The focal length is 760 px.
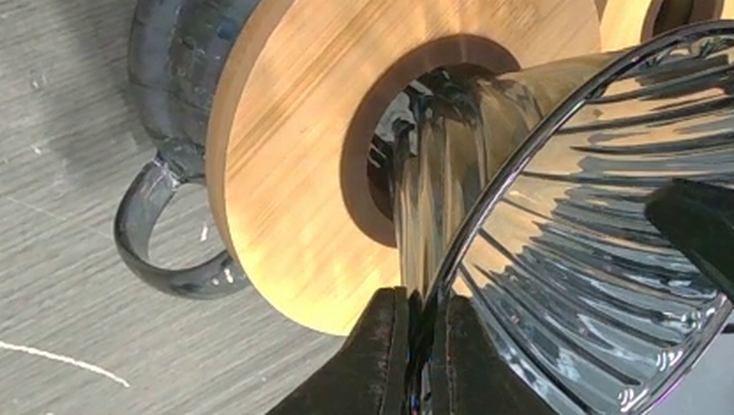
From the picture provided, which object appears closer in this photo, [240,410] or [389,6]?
[389,6]

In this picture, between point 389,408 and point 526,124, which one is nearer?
point 389,408

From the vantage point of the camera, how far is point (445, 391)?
3.63 inches

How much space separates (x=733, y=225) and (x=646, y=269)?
34 millimetres

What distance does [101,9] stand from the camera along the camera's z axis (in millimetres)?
247

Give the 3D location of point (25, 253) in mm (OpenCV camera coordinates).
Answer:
(-117, 16, 271)

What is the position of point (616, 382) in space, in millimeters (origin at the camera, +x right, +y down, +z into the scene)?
(60, 42, 178)

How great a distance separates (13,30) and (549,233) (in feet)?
0.559

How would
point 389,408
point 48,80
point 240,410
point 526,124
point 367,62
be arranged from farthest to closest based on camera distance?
point 240,410 → point 48,80 → point 367,62 → point 526,124 → point 389,408

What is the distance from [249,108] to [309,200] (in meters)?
0.030

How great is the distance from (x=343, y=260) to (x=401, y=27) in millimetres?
62

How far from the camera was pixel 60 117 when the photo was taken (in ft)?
0.839

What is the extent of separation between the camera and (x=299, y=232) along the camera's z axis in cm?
18.9

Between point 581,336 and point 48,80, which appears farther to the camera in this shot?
point 48,80

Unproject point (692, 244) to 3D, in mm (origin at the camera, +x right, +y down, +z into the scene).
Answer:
(69, 8, 156)

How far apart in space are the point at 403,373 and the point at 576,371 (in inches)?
3.62

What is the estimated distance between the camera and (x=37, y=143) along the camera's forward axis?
0.840 ft

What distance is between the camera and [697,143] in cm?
16.5

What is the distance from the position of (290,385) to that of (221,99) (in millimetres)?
232

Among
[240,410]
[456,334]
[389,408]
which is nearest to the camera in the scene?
[389,408]

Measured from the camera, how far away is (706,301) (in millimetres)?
178

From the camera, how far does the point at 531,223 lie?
17.4cm

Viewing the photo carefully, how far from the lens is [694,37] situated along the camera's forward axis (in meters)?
0.136
